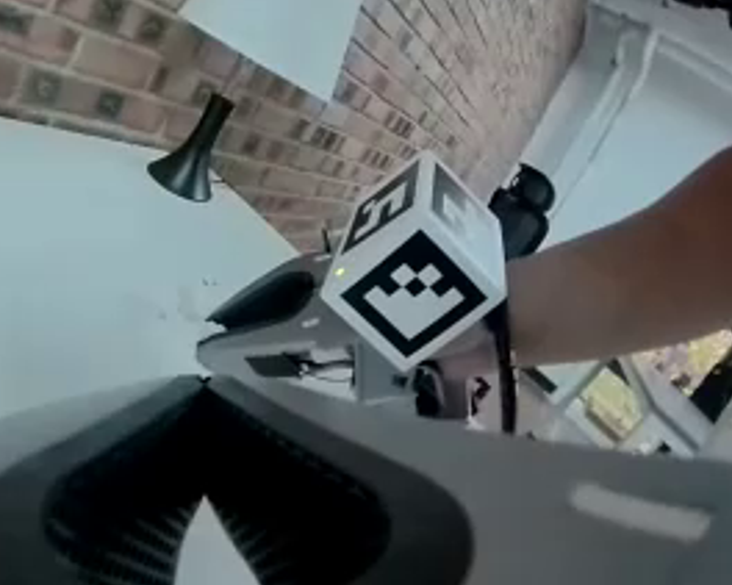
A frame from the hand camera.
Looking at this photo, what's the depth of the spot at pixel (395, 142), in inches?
In camera coordinates, the spot at pixel (395, 142) has a depth of 49.5 in.
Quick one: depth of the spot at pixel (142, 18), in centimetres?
From where the picture was taken, the spot at pixel (142, 18) is about 38.9 cm away.
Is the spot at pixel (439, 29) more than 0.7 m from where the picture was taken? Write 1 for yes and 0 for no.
1
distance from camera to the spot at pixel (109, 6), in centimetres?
From the lens, the spot at pixel (109, 6) is about 34.4 cm away.
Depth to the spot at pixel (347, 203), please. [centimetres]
The spot at pixel (347, 203) has a depth from the camera of 127.8 cm.
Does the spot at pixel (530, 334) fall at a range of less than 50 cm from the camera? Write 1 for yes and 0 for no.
1
